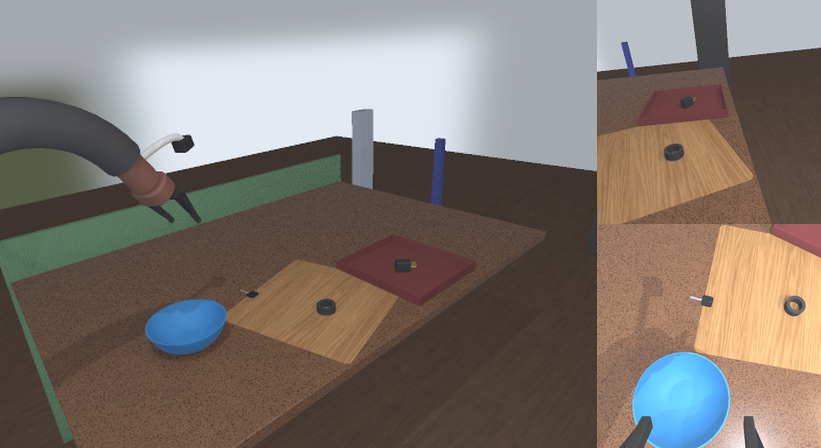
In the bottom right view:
Moving straight along its axis, the tool tip reaches the level of the roll of tape at pixel (x=798, y=302) after 39.3 centimeters.
Looking through the camera, the key at pixel (x=705, y=300) is about 48.1 centimeters away.
Horizontally, the roll of tape at pixel (x=798, y=302) is offset from the gripper to the right.
